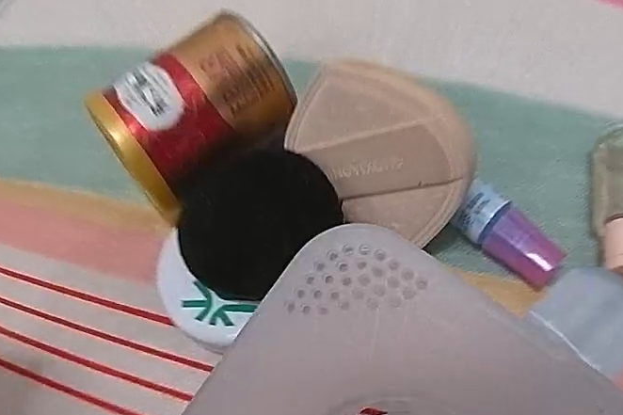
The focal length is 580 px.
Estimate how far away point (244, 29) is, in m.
0.188
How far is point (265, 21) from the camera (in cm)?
26.1
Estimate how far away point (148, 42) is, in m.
0.259
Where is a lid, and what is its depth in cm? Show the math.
Location: (390, 140)
Endpoints: (299, 104), (464, 194)
Apparent size = sqrt((464 - 299)^2 + (194 - 104)^2) = 188 px
True size ≈ 6.2 cm
Depth = focal length * true size / apparent size = 580 * 6.2 / 188 = 19.1 cm
